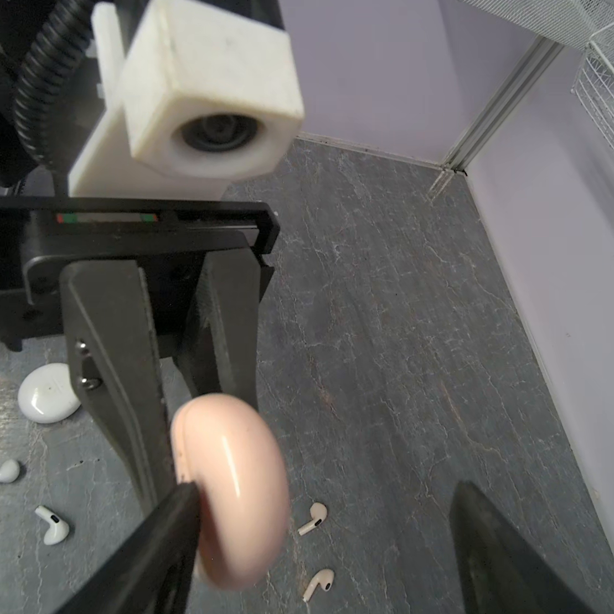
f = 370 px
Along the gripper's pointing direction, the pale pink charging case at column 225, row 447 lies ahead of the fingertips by 1 cm.
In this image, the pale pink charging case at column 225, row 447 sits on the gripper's left.
